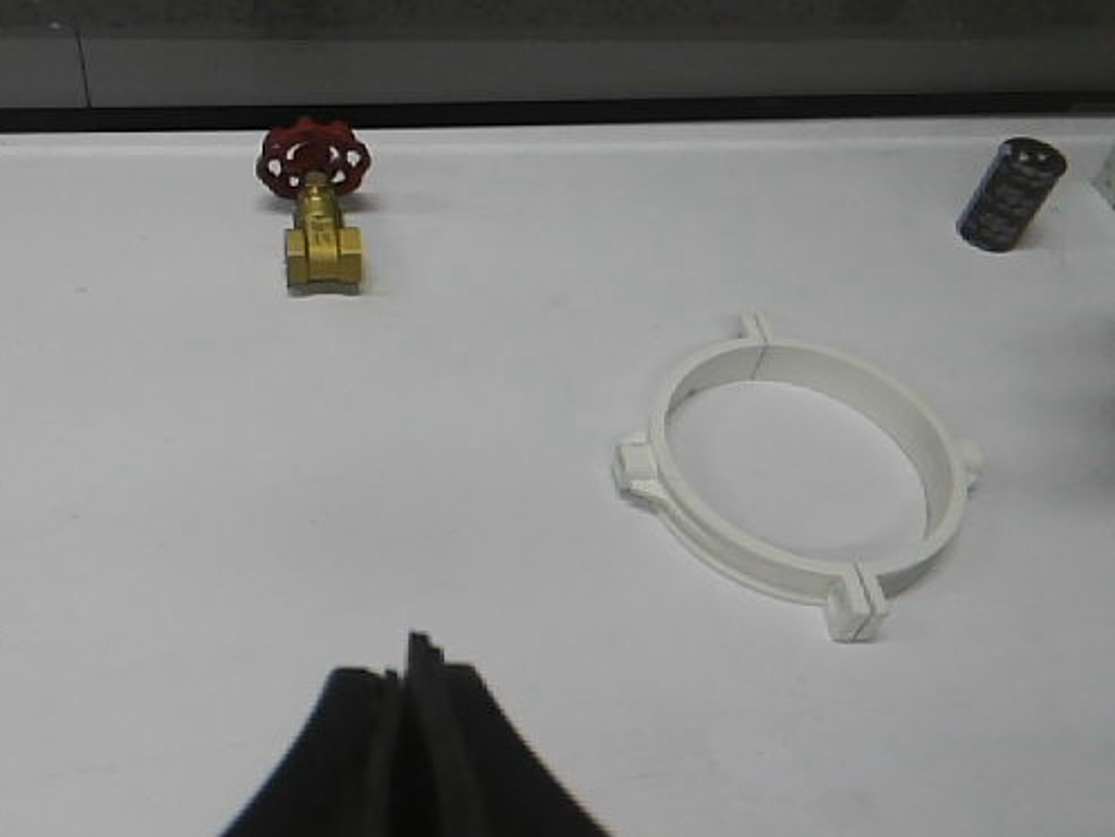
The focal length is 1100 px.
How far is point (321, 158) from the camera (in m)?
0.507
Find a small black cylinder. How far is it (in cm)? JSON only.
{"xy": [1028, 167], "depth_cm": 50.9}
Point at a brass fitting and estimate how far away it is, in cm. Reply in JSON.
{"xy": [324, 250], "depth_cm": 48.1}
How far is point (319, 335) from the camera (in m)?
0.479
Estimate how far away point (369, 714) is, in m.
0.111
